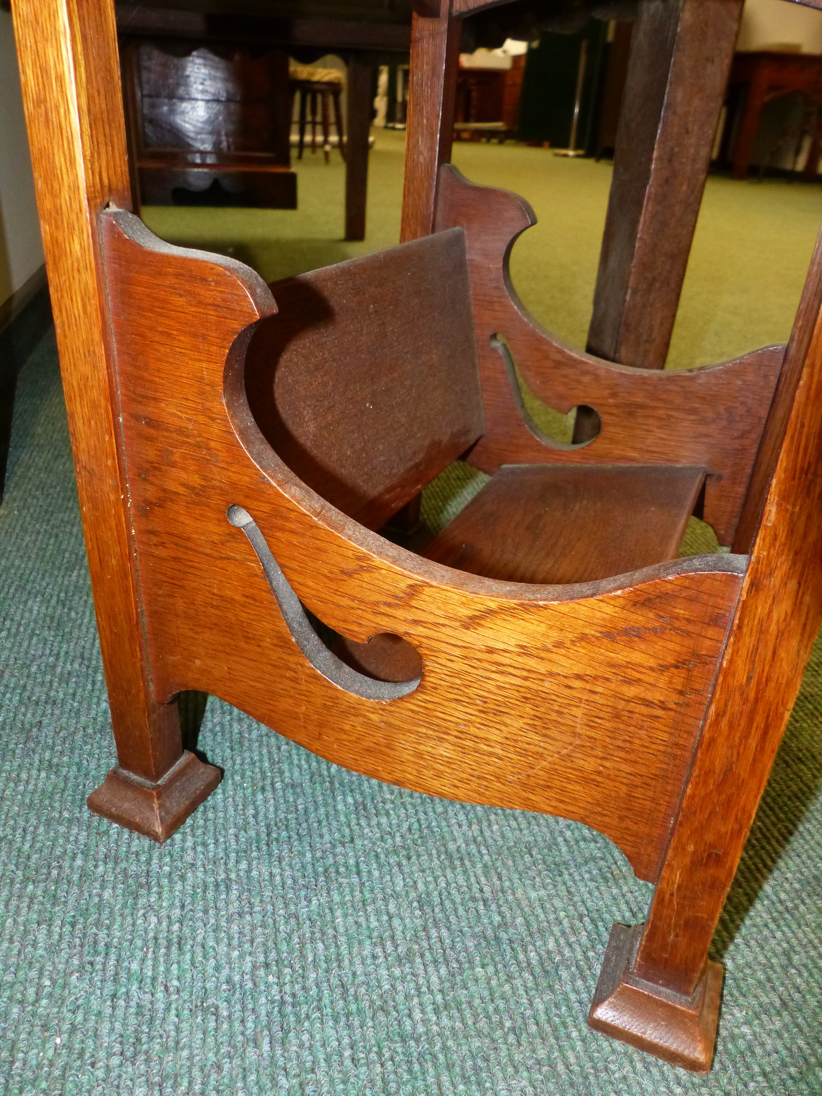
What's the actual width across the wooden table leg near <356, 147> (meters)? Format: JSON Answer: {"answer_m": 0.06}
